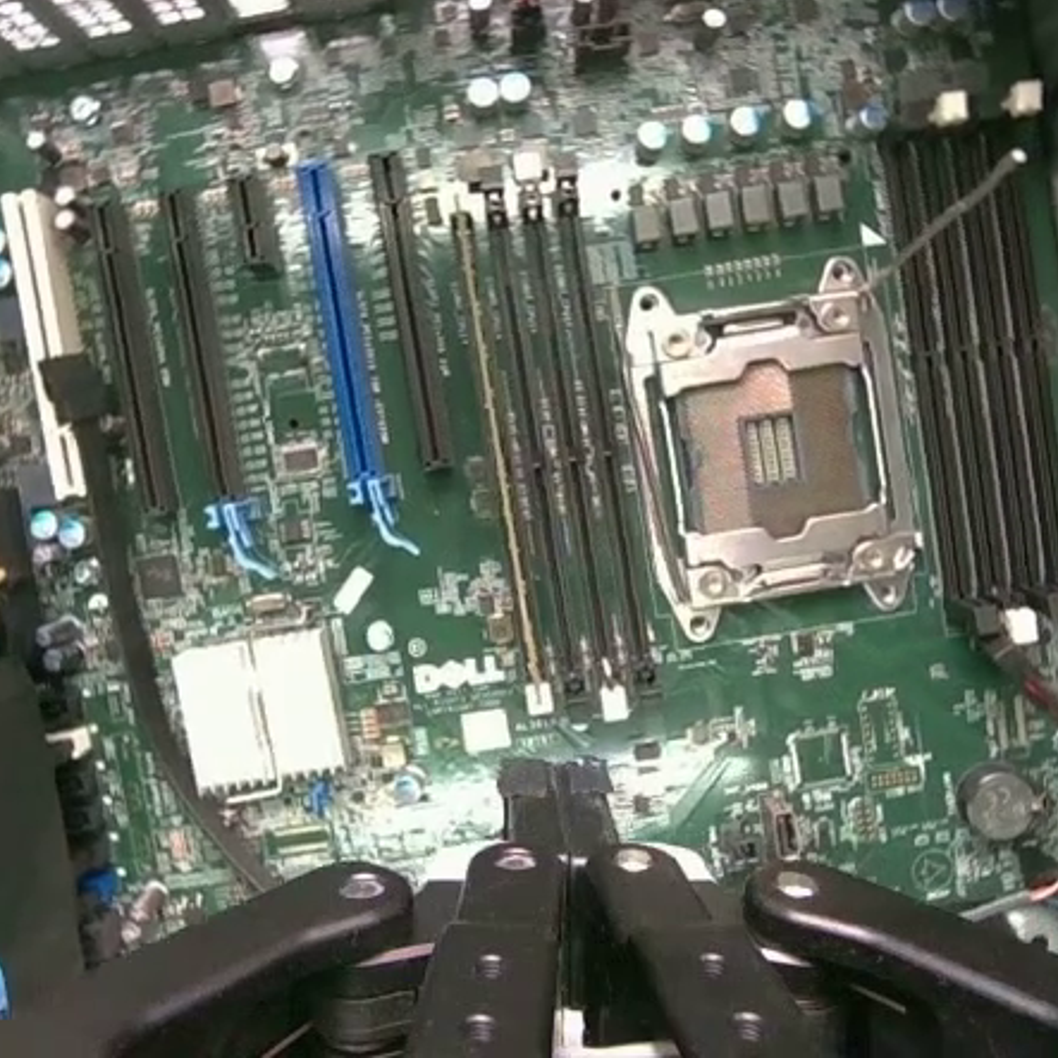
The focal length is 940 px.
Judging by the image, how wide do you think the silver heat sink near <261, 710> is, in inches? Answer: about 1.8 inches
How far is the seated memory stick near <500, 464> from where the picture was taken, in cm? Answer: about 26.9 centimeters
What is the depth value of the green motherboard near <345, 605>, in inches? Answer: about 10.9 inches
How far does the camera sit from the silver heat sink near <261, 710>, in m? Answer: about 0.268 meters
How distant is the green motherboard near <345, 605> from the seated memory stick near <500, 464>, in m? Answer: about 0.062 meters
